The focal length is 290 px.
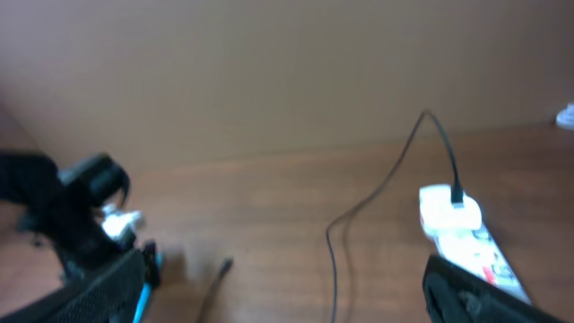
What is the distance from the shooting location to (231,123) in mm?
709

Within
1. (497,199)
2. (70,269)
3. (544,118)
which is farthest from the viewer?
(544,118)

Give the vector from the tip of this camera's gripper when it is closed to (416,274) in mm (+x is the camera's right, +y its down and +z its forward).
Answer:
(173, 114, 282)

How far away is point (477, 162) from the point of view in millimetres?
516

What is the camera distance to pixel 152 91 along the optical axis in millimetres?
701

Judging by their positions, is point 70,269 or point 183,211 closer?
point 70,269

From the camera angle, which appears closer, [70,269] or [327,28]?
[70,269]

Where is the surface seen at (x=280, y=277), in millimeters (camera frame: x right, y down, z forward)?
(-6, 173, 431)

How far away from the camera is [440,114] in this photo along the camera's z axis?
59.3 centimetres

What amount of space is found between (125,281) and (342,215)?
0.45 m

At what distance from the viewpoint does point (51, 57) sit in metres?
0.71

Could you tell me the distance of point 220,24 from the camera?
0.58 meters

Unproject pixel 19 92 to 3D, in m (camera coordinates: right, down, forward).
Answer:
(-0.733, -0.188, 0.797)

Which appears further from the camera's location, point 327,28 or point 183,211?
point 183,211

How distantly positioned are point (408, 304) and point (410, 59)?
422 millimetres

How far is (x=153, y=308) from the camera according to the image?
44.6cm

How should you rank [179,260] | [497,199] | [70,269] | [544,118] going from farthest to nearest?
[544,118] > [179,260] > [497,199] > [70,269]

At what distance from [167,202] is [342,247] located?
43.9cm

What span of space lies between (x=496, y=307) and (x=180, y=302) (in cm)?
46.7

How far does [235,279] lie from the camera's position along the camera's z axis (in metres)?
0.45

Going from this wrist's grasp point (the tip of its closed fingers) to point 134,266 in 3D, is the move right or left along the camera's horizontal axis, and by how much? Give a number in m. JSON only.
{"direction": "left", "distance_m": 0.046}

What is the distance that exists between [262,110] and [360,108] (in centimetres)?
22.0

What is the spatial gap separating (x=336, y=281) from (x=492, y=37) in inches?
19.15

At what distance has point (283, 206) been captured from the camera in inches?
22.08

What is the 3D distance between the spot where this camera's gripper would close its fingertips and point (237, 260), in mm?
414

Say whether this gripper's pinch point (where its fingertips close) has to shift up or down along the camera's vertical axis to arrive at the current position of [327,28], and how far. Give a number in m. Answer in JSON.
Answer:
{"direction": "up", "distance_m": 0.282}

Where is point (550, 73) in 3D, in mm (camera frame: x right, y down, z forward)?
(472, -155, 511)
